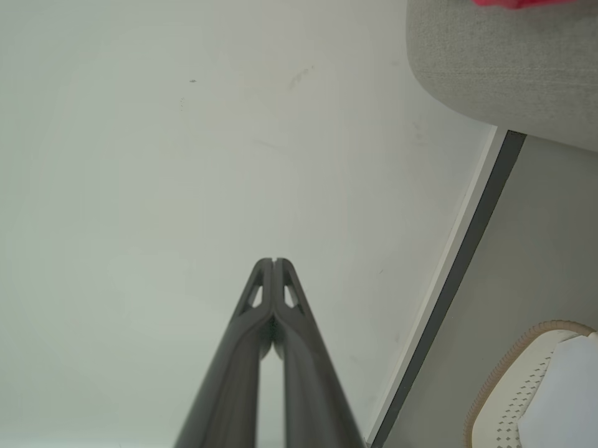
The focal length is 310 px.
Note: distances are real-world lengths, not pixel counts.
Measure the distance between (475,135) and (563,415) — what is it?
45.4 cm

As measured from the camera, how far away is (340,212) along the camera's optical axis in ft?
1.965

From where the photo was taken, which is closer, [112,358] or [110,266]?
[110,266]

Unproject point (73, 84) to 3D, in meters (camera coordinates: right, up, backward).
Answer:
(-0.349, 0.217, -0.451)

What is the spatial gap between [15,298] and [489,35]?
0.872 m

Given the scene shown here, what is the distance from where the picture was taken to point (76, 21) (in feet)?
1.383

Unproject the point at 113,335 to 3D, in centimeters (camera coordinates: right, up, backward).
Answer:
(-43.2, -25.7, -64.8)

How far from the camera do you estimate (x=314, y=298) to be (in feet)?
2.213

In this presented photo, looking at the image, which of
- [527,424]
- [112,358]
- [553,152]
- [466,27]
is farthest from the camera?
[112,358]

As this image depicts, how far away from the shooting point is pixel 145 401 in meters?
0.745

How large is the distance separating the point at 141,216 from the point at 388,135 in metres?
0.473

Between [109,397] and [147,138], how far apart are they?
2.280 feet

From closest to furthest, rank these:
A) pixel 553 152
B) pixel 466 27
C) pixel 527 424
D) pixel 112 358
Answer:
pixel 466 27 → pixel 527 424 → pixel 553 152 → pixel 112 358

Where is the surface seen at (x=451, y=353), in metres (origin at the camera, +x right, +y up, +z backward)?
(0.361, -0.308, -0.715)

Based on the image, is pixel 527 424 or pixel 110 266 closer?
pixel 527 424

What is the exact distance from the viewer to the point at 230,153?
52.6cm

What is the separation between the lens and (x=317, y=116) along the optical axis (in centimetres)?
52.3

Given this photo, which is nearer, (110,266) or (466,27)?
(466,27)

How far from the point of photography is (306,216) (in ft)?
1.947

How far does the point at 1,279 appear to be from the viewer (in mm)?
556

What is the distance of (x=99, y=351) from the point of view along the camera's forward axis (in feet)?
2.171

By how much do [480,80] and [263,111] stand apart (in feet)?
1.073

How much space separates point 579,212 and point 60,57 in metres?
0.825
